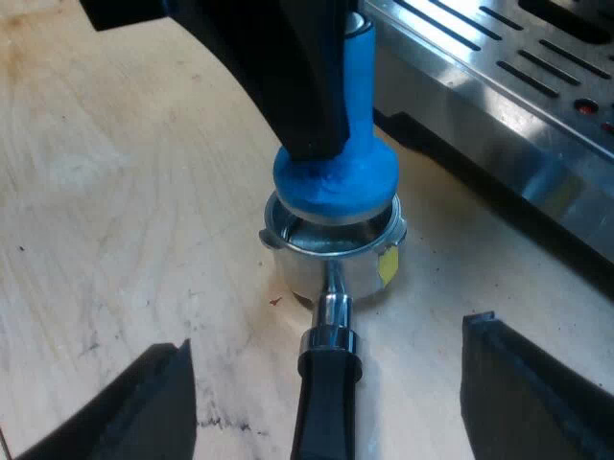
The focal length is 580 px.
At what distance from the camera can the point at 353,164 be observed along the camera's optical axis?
21.8 centimetres

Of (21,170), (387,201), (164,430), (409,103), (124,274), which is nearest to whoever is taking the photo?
(164,430)

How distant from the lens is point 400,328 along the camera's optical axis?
26.2 cm

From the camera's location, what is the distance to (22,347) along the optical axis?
0.262 metres

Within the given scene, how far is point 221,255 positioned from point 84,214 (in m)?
0.081

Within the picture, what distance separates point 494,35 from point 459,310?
0.147 metres

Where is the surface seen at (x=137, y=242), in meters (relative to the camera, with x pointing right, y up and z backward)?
(-0.090, -0.001, -0.299)

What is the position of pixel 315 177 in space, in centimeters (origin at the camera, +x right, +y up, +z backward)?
(0.0, 2.3, -21.9)

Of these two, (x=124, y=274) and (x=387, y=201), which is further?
(x=124, y=274)

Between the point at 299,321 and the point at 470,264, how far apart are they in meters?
0.087

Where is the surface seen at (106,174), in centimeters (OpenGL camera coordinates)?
(-11.8, 3.7, -33.2)

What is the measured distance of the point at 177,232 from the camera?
30.3 centimetres

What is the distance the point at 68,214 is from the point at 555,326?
0.814 feet

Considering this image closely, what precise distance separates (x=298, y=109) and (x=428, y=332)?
12.0cm

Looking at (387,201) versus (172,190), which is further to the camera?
(172,190)

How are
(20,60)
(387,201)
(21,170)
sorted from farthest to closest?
(20,60)
(21,170)
(387,201)

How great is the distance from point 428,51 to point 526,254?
0.114 meters

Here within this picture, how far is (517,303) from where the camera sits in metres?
0.268

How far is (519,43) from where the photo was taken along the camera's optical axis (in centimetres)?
30.1

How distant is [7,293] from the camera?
28.1 centimetres

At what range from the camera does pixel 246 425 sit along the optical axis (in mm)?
235

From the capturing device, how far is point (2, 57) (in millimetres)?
412
